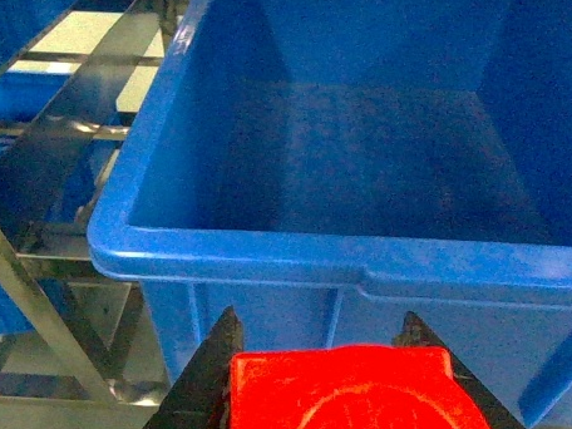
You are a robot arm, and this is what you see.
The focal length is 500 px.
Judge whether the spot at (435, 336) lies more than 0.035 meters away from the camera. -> Yes
